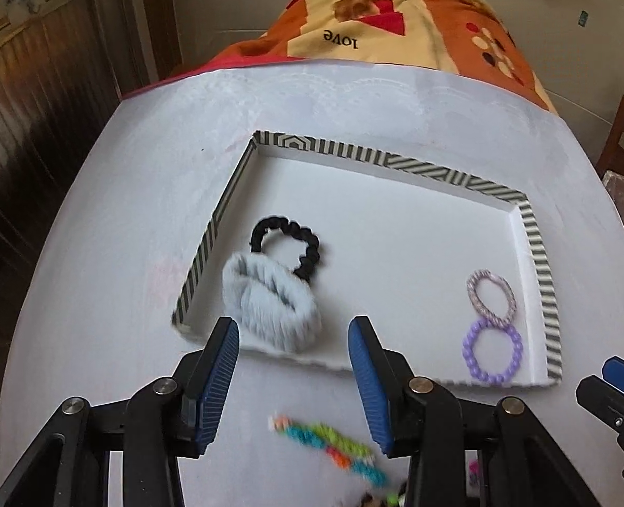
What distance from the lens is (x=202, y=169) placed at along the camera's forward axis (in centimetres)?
33.5

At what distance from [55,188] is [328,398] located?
1.601 ft

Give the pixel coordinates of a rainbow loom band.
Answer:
[326,445]

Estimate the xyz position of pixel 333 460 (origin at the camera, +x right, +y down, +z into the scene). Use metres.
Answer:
(0.017, 0.152, 0.199)

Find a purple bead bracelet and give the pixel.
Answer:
[492, 379]

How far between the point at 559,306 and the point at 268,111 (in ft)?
1.385

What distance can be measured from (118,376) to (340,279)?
0.209 metres

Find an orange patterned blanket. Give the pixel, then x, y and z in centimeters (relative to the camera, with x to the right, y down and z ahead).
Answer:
(398, 25), at (14.5, -36.2, 40.1)

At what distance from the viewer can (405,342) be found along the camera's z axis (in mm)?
252

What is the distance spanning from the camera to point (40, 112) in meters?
0.302

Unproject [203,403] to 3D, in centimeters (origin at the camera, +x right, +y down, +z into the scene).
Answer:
(-2.7, 3.9, 7.1)

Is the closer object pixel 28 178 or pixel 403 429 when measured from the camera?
pixel 403 429

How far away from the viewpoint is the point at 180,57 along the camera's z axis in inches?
25.48

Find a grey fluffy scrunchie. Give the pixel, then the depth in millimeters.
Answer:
(269, 300), 216 millimeters

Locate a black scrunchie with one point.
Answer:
(289, 224)

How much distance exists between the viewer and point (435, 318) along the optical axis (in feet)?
0.874

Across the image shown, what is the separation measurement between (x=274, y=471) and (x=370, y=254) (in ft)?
0.674

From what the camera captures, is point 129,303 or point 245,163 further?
point 245,163

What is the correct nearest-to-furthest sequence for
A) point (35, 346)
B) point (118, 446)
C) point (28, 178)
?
point (118, 446), point (35, 346), point (28, 178)

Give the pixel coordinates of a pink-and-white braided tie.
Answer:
(471, 292)

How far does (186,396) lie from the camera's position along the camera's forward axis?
7.2 centimetres

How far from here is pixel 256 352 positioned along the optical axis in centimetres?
22.1

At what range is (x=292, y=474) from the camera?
0.191 m
